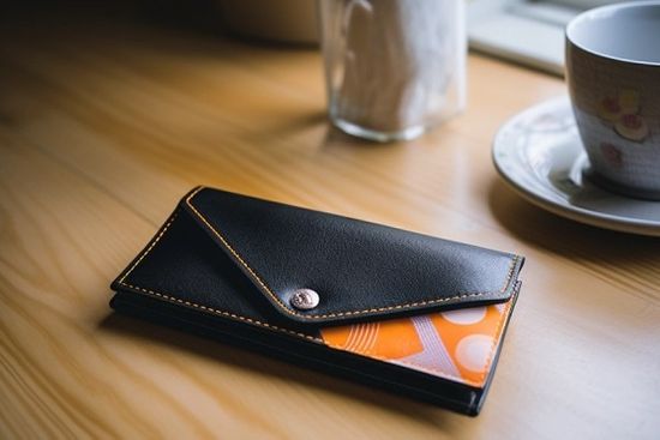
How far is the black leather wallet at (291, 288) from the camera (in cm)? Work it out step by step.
Edges: (146, 244), (501, 348)
Physical span ≈ 21.4 cm
Span in the image = sqrt((501 - 146)^2 + (348 - 244)^2) = 370 px
Focal length ≈ 730 px
Depth = focal length * physical span / span in the image = 730 * 21.4 / 370 = 42.2 cm
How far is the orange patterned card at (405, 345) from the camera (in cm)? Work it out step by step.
Edges: (322, 340), (513, 308)
Physical span ≈ 10.4 cm
Span in the image = sqrt((513 - 322)^2 + (340 - 308)^2) = 194 px
Depth = focal length * physical span / span in the image = 730 * 10.4 / 194 = 39.1 cm
